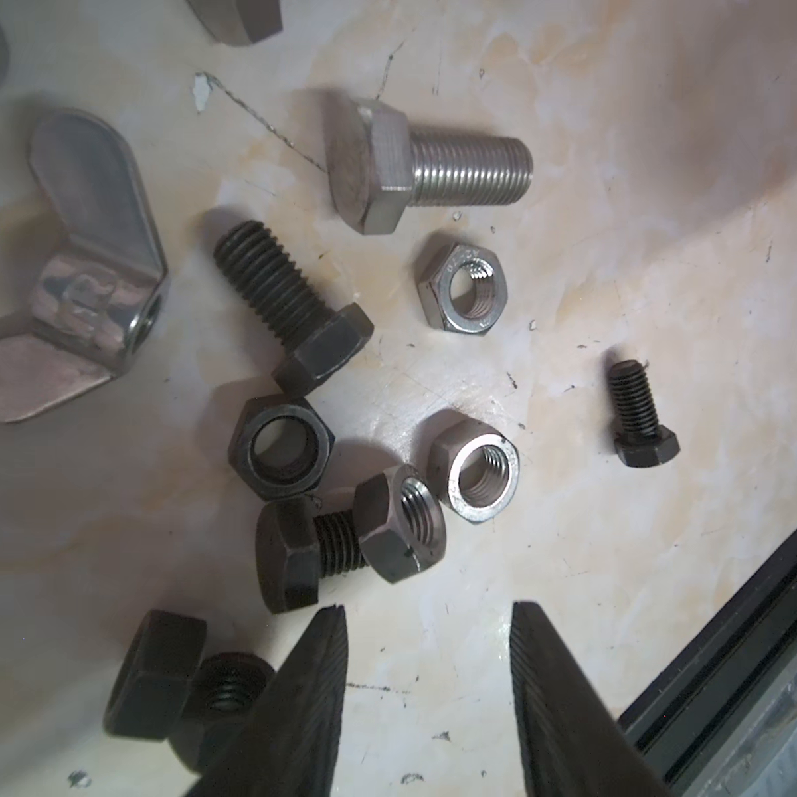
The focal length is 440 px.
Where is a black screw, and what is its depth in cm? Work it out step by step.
Location: (322, 336)
Opposite edges: (226, 233), (337, 369)
Apparent span = sqrt((337 - 226)^2 + (369 - 233)^2) = 176 px
Actual span ≈ 3.3 cm
Distance = focal length * actual span / apparent span = 440 * 3.3 / 176 = 8.2 cm
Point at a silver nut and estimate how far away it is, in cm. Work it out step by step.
Location: (473, 469)
Opposite edges: (439, 435), (509, 502)
Apparent span = sqrt((509 - 439)^2 + (502 - 435)^2) = 97 px
Actual span ≈ 2.7 cm
Distance = focal length * actual span / apparent span = 440 * 2.7 / 97 = 12.2 cm
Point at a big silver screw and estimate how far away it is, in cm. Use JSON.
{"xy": [398, 167], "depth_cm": 8.8}
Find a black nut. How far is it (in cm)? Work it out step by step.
Location: (287, 479)
Opposite edges: (233, 432), (326, 464)
Apparent span = sqrt((326 - 233)^2 + (464 - 432)^2) = 98 px
Actual span ≈ 2.1 cm
Distance = focal length * actual span / apparent span = 440 * 2.1 / 98 = 9.4 cm
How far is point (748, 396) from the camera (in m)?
0.193
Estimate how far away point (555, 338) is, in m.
0.142
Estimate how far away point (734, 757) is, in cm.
21.0
